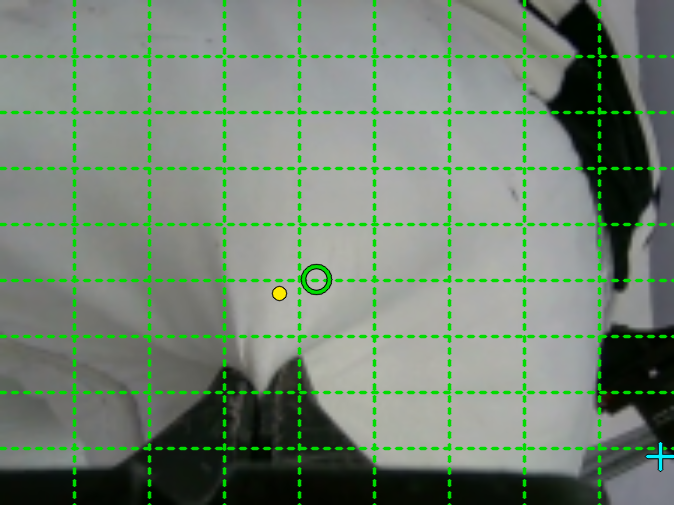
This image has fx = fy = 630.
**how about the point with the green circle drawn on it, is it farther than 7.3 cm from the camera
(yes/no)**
yes

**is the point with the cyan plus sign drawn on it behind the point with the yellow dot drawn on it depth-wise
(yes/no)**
yes

